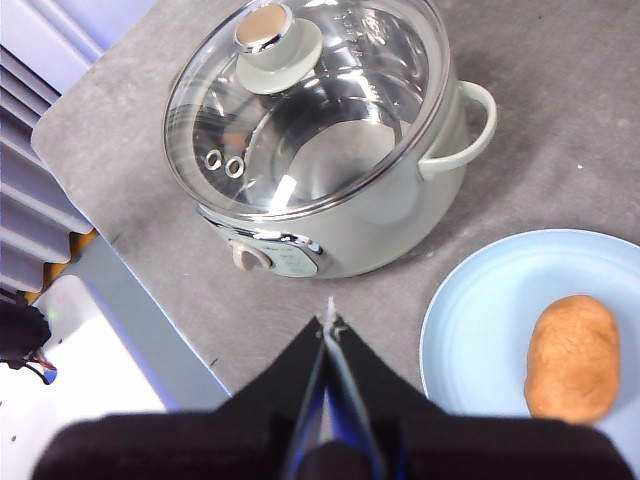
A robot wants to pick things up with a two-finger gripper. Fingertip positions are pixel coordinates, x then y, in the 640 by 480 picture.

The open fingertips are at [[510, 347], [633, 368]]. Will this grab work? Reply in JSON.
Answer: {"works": true}

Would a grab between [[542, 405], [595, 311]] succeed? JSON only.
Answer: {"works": false, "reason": "too_narrow"}

